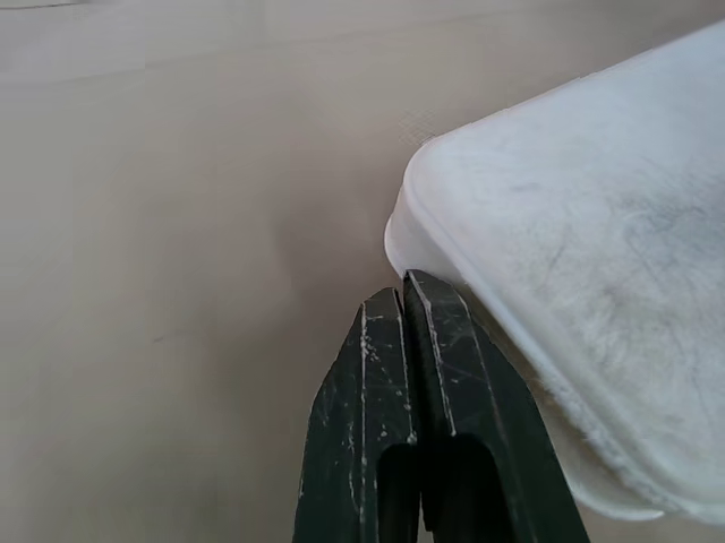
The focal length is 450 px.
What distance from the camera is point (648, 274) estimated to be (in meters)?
0.094

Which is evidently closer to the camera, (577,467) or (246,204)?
(577,467)

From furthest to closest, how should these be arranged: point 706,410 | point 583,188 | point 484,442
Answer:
1. point 583,188
2. point 706,410
3. point 484,442

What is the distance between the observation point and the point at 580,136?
114 millimetres

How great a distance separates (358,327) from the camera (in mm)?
73

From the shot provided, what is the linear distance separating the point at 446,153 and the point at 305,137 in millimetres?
56

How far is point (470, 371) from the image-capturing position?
2.52 inches

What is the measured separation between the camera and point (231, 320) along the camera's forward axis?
0.341 feet

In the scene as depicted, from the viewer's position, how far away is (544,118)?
117 mm

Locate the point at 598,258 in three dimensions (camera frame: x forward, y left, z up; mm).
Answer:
(94, -50, 3)

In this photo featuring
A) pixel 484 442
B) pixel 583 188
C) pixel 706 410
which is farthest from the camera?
pixel 583 188

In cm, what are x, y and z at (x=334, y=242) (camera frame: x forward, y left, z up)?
(12.0, 0.7, 0.8)

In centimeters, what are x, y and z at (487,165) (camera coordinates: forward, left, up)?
(10.2, -2.9, 2.5)

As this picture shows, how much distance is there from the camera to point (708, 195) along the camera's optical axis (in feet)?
0.362

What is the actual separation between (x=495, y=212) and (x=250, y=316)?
0.060 meters

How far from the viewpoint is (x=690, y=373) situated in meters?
0.080

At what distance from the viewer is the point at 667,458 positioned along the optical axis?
7.0 centimetres

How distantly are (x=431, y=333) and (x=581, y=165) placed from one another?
68 millimetres

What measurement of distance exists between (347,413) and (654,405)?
2.15 inches

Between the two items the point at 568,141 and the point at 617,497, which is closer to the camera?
the point at 617,497

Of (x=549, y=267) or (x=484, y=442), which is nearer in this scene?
(x=484, y=442)

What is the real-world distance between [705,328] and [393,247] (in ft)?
0.215
